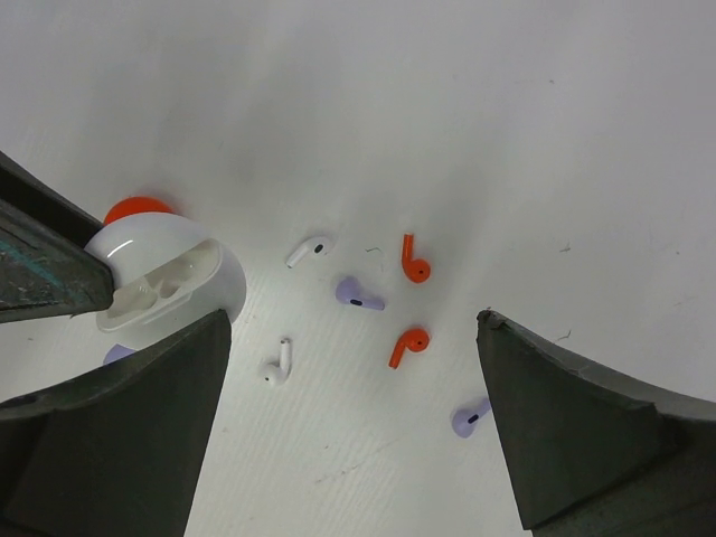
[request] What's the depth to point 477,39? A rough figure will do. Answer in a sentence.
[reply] The camera sees point 477,39 at a depth of 277 mm.
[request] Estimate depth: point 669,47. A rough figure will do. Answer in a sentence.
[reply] The photo places point 669,47 at a depth of 272 mm.
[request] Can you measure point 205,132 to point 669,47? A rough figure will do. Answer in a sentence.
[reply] Going straight from point 205,132 to point 669,47 covers 301 mm.
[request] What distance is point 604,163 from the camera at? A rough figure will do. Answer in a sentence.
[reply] From the viewpoint of this photo, point 604,163 is 278 mm away.
